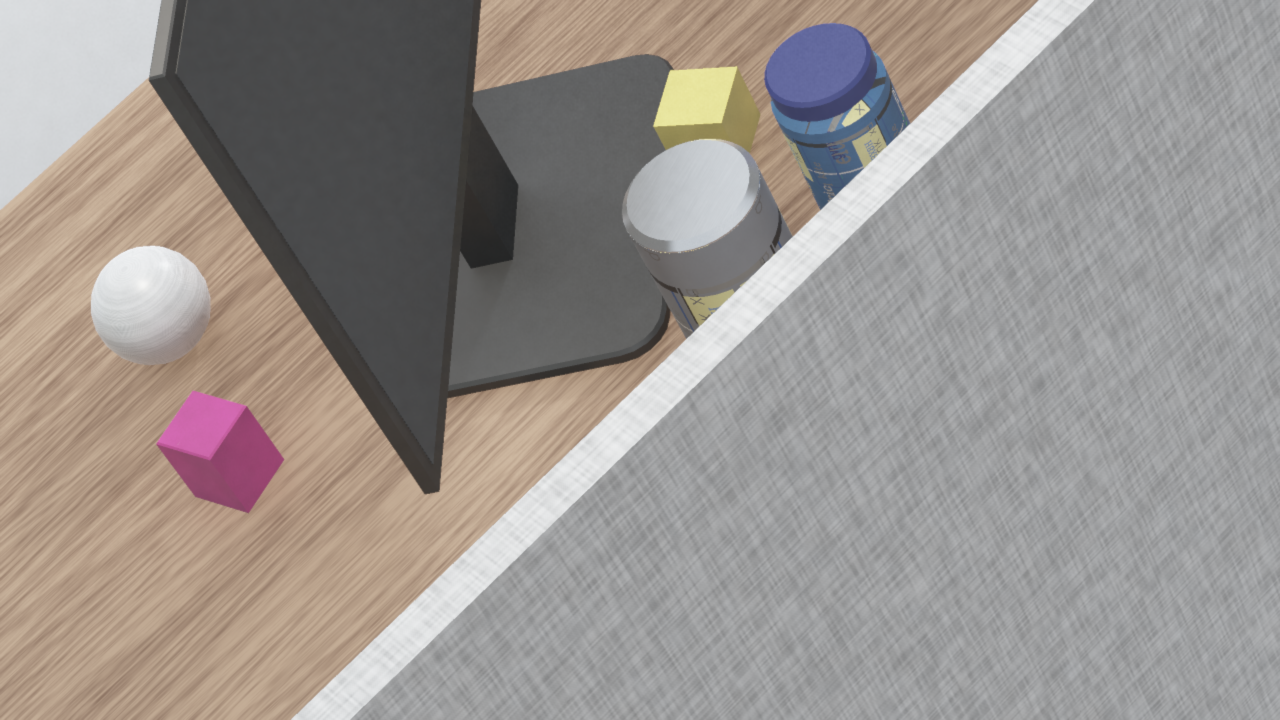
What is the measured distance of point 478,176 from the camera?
2.01m

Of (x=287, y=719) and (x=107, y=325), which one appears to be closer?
(x=287, y=719)

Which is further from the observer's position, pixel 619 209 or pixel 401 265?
pixel 619 209

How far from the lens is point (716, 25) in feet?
6.94

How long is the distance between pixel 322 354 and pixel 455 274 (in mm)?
171

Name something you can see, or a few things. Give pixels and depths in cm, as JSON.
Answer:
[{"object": "monitor", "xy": [417, 176], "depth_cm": 189.0}, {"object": "block", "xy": [220, 451], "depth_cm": 197.7}]

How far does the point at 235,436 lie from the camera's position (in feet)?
6.51

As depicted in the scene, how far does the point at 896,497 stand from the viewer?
1.51 meters

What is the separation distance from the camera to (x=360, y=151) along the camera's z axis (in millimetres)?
1818

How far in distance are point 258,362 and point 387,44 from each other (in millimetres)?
264

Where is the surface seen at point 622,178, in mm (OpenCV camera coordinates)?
(-10, -100, 2051)

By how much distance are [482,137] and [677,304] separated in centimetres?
18.6

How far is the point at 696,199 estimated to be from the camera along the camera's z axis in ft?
6.16

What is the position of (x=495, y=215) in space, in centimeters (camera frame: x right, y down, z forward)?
(-7.9, -7.9, 202.8)

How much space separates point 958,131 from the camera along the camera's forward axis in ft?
4.71

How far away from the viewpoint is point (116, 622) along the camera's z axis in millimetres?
1993

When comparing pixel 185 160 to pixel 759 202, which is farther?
pixel 185 160

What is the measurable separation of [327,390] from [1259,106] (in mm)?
664
